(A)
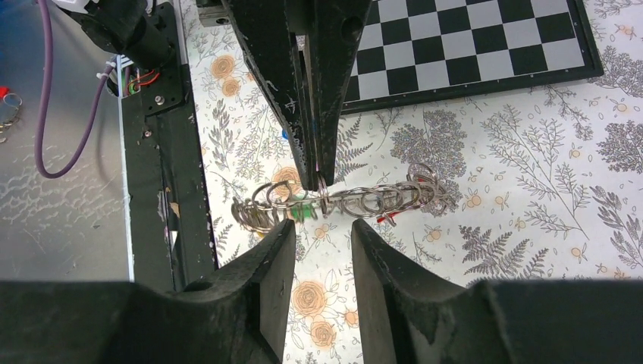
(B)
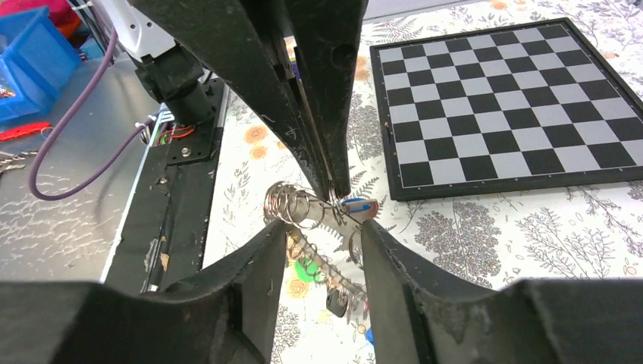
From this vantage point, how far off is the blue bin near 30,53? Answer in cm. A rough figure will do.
62 centimeters
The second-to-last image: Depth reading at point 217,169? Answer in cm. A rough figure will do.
46 centimeters
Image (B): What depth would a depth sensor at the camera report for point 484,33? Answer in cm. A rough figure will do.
53 centimeters
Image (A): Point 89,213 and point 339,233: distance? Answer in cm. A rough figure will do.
38 centimeters
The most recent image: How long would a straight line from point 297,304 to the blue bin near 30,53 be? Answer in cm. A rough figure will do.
71 centimeters
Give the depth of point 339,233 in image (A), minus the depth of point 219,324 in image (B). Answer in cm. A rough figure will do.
34 centimeters
